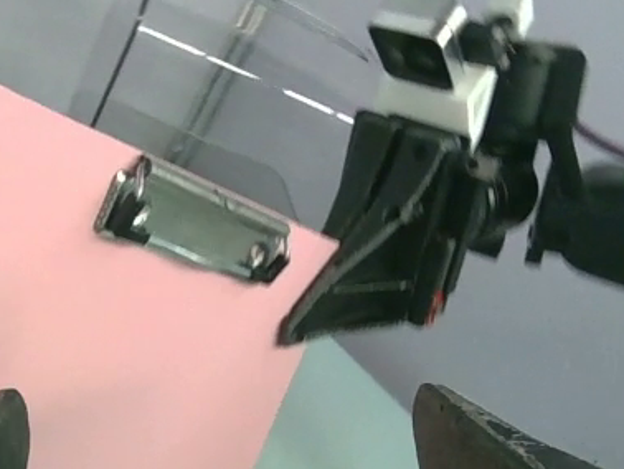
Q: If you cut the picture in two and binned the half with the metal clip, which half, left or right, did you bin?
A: left
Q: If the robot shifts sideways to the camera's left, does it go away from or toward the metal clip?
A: toward
